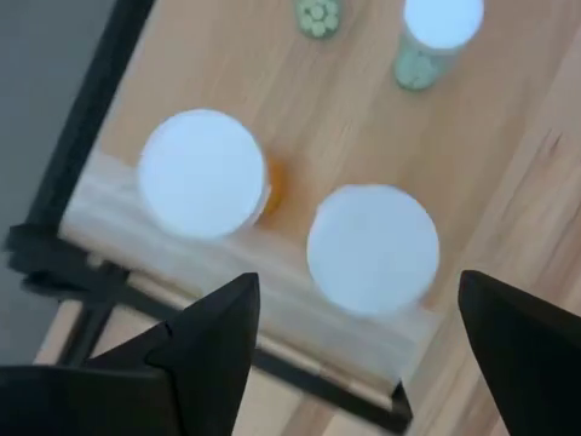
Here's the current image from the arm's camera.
> What is the current distance between the fingertips and the green pill bottle at pixel column 326, row 22?
a) 0.21 m b) 0.14 m
b) 0.14 m
> What's the camera's distance to the white cap at pixel column 372, row 250?
a) 0.11 m b) 0.22 m c) 0.06 m
a) 0.11 m
